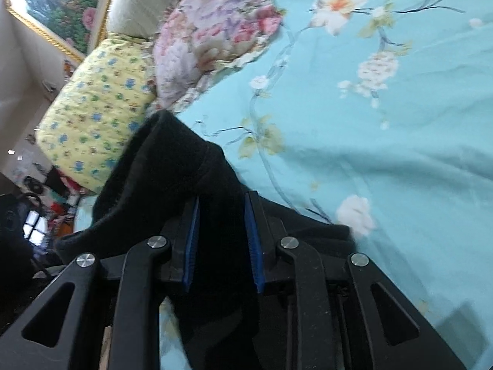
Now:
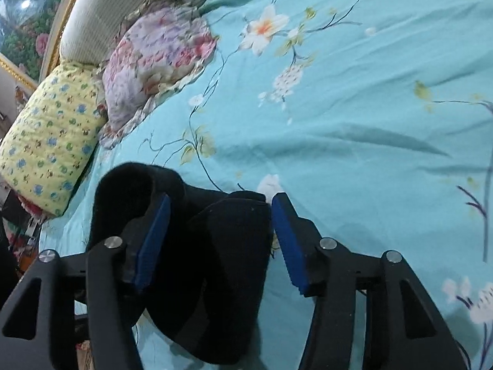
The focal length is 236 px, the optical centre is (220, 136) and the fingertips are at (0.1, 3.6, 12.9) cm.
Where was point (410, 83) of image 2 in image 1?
out of view
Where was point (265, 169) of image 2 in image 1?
[351, 187]
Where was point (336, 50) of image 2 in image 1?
[437, 40]
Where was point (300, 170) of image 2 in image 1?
[401, 200]
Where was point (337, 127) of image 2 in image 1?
[456, 150]
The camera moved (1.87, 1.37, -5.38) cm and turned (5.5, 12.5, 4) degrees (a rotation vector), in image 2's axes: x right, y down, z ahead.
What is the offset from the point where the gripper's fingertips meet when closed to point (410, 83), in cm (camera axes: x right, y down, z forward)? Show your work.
Match in image 1: out of view, so can't triangulate
Estimated depth ≈ 12.1 cm
Right of the camera ≈ 13.3 cm
Down from the camera ≈ -3.7 cm
Offset = (right, down, depth) - fingertips = (13.3, -3.7, 12.1) - (0.1, 3.6, 12.9) = (13.2, -7.3, -0.8) cm
Between the fingers? no
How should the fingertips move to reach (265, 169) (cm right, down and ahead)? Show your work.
Match in image 1: (351, 187)
Lens distortion: too large to triangulate
Estimated depth ≈ 20.0 cm
Right of the camera = (x - centre x) · depth / focal length = (265 - 220) · 20.0 / 236 = 3.8 cm
Down from the camera = (y - centre y) · depth / focal length = (169 - 136) · 20.0 / 236 = 2.8 cm
Offset = (right, down, depth) - fingertips = (3.8, 2.8, 20.0) - (0.1, 3.6, 12.9) = (3.7, -0.8, 7.1) cm
Between the fingers? no
